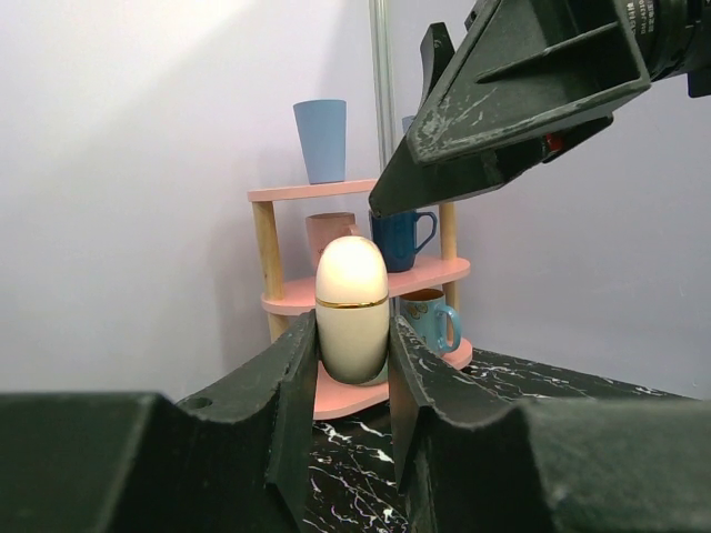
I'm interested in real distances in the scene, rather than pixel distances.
**What's the length of the vector from pixel <604, 217> to pixel <337, 398>?**
~0.550 m

**What's the length of the vector from pixel <102, 119> to pixel <230, 303>?**
~0.350 m

**What's the length of the vector from pixel <76, 248> to pixel <192, 38>?**
~0.369 m

